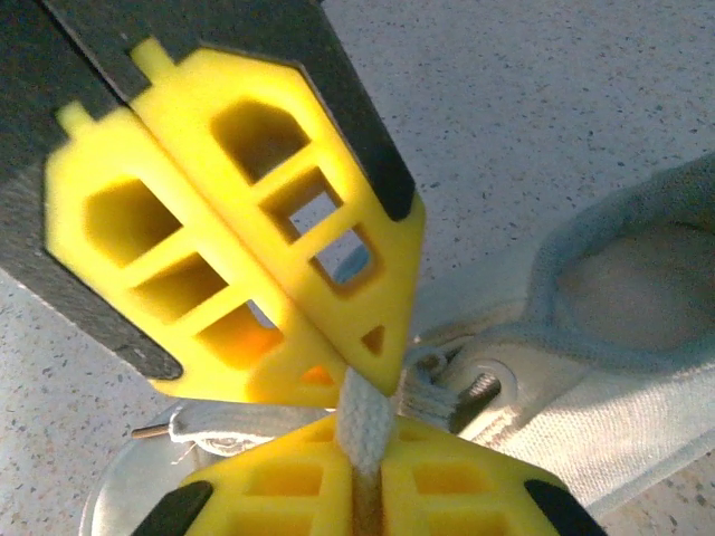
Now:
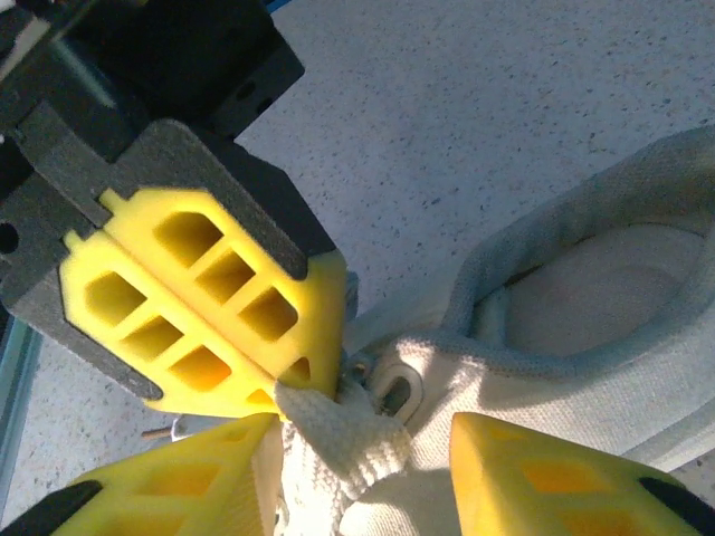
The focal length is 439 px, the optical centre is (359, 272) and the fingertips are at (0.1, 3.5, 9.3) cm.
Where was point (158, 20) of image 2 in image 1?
out of view
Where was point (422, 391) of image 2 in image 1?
[516, 393]
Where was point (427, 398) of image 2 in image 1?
[522, 401]
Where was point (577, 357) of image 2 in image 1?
[672, 355]
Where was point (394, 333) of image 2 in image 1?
[455, 322]
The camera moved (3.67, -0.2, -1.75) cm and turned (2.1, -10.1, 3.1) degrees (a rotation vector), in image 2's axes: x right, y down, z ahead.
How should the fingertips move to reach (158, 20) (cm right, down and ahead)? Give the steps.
In image 1: out of view, so can't triangulate
Estimated depth ≈ 9.2 cm
Right of the camera = (x − centre x) × depth / focal length = (158 − 359) × 9.2 / 439 = -4.2 cm
Down from the camera = (y − centre y) × depth / focal length = (20 − 272) × 9.2 / 439 = -5.3 cm
Offset = (right, down, depth) − fingertips = (-4.2, -5.3, 9.2) − (0.1, 3.5, 9.3) = (-4.3, -8.8, -0.1) cm
Between the fingers? no
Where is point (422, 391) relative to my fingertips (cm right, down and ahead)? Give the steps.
In image 1: (516, 393)
Lens distortion: small
Without the rotation = (516, 393) rotated by (-2.1, 10.1, -3.1) degrees = (620, 410)
Shift in x = 620 − 422 = 198 px
Pixels from centre = 620 − 359 = 261 px
Depth = (focal length × move right − pixels from centre × move ahead) / shift = (439 × 3.67 − 261 × (-1.75)) / 198 = (1611.13 − (-456.75)) / 198 = 2067.88 / 198 = 10.4 cm
Right of the camera = (x − centre x) × depth / focal length = (422 − 359) × 10.4 / 439 = 1.5 cm
Down from the camera = (y − centre y) × depth / focal length = (391 − 272) × 10.4 / 439 = 2.8 cm
Offset = (right, down, depth) − fingertips = (1.5, 2.8, 10.4) − (0.1, 3.5, 9.3) = (1.4, -0.7, 1.1) cm
Between the fingers? maybe
